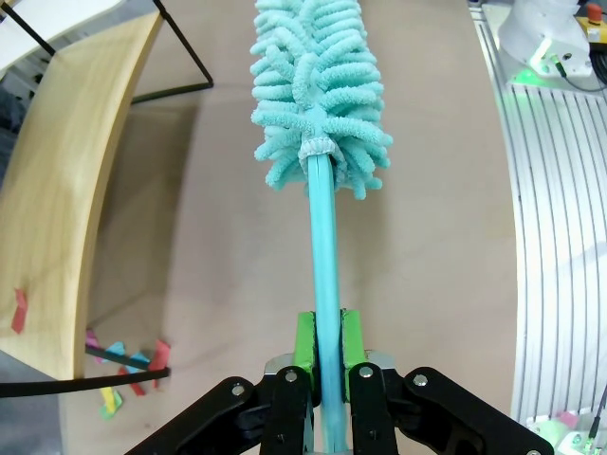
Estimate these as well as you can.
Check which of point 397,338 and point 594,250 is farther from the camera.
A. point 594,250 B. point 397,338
A
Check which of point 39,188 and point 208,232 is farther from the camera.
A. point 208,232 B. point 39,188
A
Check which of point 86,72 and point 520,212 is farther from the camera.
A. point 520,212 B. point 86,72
A
